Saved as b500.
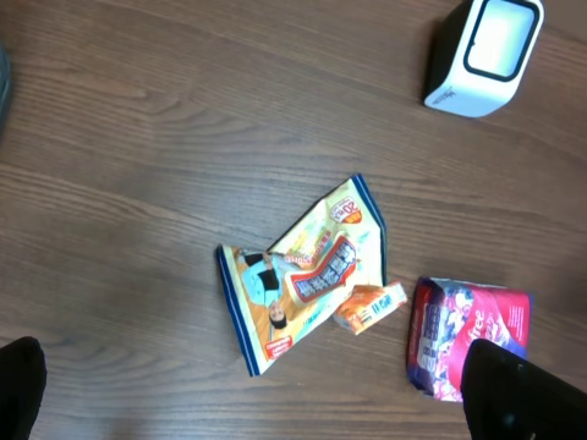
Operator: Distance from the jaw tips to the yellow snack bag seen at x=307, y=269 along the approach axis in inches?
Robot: around 11.8 inches
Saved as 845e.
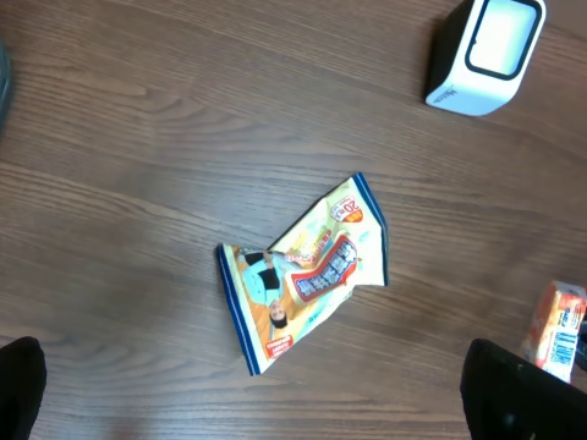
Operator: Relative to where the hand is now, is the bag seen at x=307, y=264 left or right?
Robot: right
